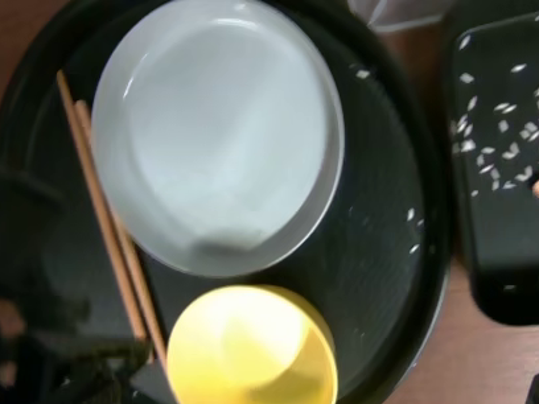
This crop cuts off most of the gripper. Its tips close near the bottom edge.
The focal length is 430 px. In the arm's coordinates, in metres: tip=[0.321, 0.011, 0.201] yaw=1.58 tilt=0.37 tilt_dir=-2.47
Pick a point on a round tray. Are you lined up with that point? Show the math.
Round tray: at (366, 269)
Going straight down, the gripper lands at: (390, 246)
Error right in the picture ≈ -0.016 m
Error up in the picture ≈ -0.018 m
Picture right, in the arm's axes = (cos(yaw), sin(yaw)) = (cos(1.58), sin(1.58)) = (-0.009, 1.000)
Picture up, in the arm's axes = (-sin(yaw), cos(yaw)) = (-1.000, -0.009)
Move = error right × picture right + error up × picture up = -0.016 × (-0.009, 1.000) + (-0.018) × (-1.000, -0.009) = (0.018, -0.016) m
Goal = tip + move = (0.321, 0.011) + (0.018, -0.016) = (0.339, -0.005) m
Length of the move = √(0.018² + (-0.016)²) = 0.024 m
Lined up (within 0.02 m)? 0.024 ≥ 0.02, so no
